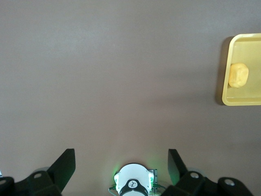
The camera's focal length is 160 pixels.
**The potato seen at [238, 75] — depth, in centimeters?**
56.2 centimeters.

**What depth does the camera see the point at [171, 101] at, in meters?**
Close to 0.638 meters.

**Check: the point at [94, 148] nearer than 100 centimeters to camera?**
Yes.

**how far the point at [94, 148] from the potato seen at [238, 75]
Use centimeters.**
approx 64.8 centimeters

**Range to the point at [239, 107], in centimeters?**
Its depth is about 63.5 centimeters.

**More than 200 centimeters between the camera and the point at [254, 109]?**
No.

